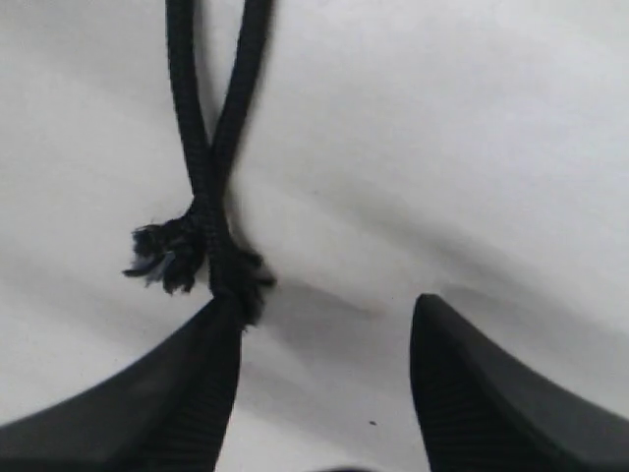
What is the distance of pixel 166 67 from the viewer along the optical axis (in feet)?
0.439

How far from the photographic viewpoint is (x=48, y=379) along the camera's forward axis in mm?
173

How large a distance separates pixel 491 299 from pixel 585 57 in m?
0.067

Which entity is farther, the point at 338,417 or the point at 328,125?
the point at 338,417

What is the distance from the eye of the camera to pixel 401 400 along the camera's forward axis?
15.3cm

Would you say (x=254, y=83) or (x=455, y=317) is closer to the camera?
(x=455, y=317)

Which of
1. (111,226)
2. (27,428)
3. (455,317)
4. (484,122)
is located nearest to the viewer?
(27,428)

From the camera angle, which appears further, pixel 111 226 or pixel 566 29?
pixel 111 226

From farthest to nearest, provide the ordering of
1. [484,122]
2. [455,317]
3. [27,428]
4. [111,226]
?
1. [111,226]
2. [484,122]
3. [455,317]
4. [27,428]

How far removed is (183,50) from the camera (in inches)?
4.94

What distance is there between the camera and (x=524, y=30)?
11.8 centimetres

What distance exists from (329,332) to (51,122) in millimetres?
104

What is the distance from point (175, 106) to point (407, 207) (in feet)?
0.225

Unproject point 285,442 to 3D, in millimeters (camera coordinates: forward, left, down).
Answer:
(165, 9, 76)

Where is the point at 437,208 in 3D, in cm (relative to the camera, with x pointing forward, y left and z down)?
(13.4, -3.4, -0.2)

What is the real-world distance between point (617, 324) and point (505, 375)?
0.076 metres

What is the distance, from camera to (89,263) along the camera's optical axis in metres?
0.157

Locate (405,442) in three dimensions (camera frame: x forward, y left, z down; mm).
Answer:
(157, -30, 73)

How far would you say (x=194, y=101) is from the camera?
0.129 m

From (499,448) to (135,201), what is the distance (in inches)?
4.70

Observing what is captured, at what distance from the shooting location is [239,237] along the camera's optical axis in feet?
0.477

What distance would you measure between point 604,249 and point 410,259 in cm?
5.0

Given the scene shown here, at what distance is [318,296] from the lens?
14.7cm
